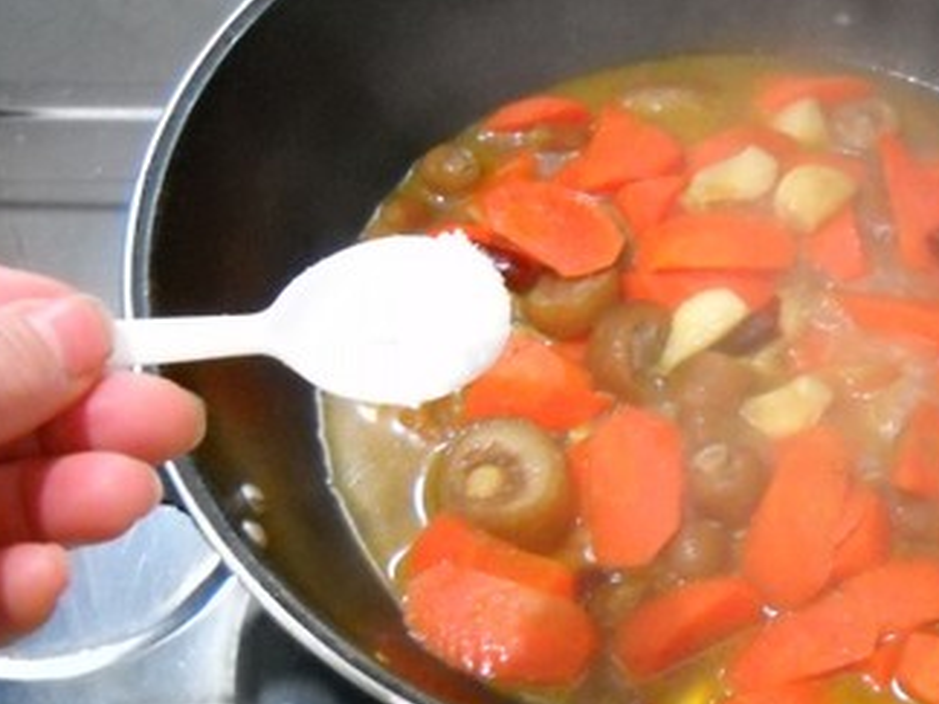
Q: Does the carrot slice at pixel column 499, row 627 fit in 0.01m of space side to side?
A: Nope
Q: Does the shiitake mushroom at pixel column 508, row 482 fit in 0.018m of space side to side?
A: Nope
Q: How far does the carrot slice at pixel column 499, row 627 extend at its longest (m)? Round it.
A: 0.05m
